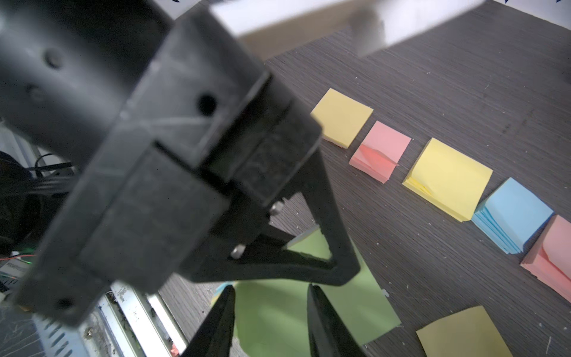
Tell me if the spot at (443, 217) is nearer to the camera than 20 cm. No.
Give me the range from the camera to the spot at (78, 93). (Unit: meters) That's 0.049 m.
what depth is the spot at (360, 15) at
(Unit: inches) I'd estimate 2.5 in.
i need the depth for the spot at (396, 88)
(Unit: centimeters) Its depth is about 31.6 cm.
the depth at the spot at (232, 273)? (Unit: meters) I'd estimate 0.079 m.
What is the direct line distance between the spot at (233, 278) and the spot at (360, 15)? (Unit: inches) Around 3.8 in.
